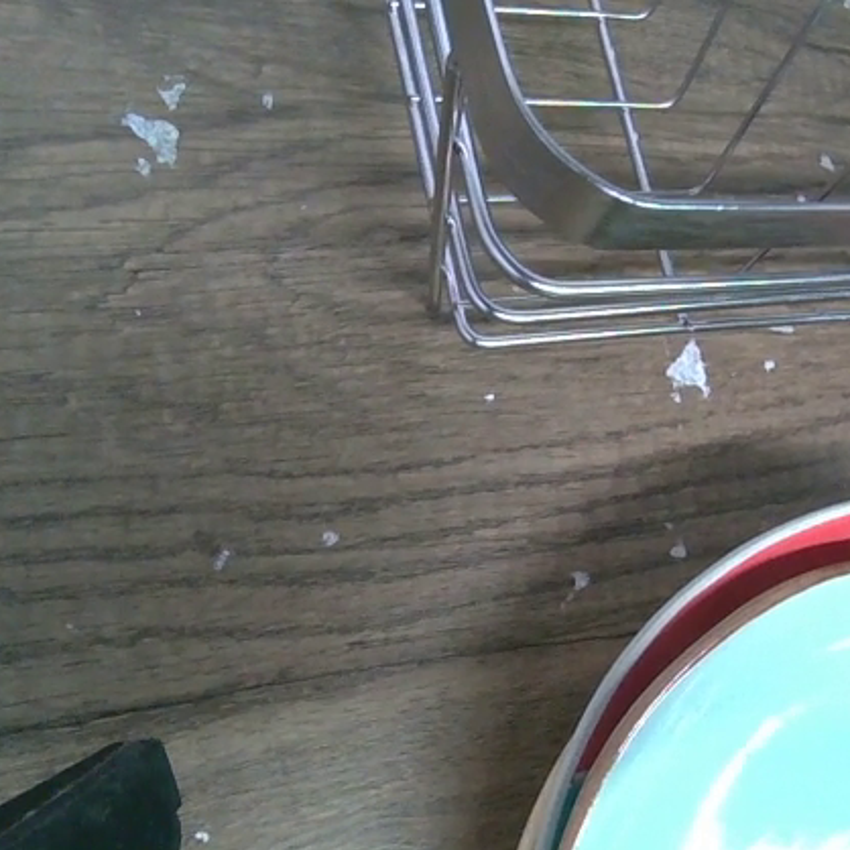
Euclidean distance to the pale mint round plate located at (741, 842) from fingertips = 109mm.
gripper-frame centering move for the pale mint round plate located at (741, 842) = Right: 46mm / down: 78mm.
